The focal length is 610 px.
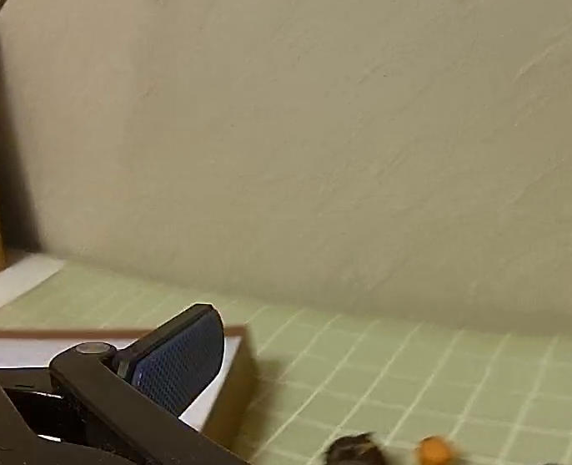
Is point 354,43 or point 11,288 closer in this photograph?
point 354,43

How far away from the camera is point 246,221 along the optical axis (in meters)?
0.60

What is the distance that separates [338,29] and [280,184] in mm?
154

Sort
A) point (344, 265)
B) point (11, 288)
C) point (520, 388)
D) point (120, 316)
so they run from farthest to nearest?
point (11, 288) > point (120, 316) > point (344, 265) > point (520, 388)

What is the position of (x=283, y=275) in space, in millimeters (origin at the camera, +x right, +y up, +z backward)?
(-3, -41, -600)

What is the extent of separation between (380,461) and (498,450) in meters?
0.07

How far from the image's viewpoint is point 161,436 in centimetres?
7.6

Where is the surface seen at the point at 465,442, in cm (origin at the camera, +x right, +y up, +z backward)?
(10.3, -13.1, -35.6)

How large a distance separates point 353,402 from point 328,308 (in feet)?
0.55

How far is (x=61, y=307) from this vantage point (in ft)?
2.13

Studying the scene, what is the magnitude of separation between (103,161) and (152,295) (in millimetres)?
174

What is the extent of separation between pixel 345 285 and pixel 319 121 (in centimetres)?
15.0

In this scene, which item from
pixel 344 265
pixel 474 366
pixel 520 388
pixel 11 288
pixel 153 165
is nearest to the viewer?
pixel 520 388

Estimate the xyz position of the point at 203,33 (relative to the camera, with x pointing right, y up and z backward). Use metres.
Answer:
(-0.081, 0.178, -0.552)

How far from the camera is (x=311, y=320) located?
535 mm

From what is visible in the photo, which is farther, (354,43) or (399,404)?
(354,43)

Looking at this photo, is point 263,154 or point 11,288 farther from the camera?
point 11,288

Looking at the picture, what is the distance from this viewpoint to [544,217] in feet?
1.40

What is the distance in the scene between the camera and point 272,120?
540 mm

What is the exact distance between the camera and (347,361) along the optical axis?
1.533ft

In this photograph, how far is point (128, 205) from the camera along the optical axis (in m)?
0.70

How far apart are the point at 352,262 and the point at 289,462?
0.21 m

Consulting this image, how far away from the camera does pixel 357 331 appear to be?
503 millimetres
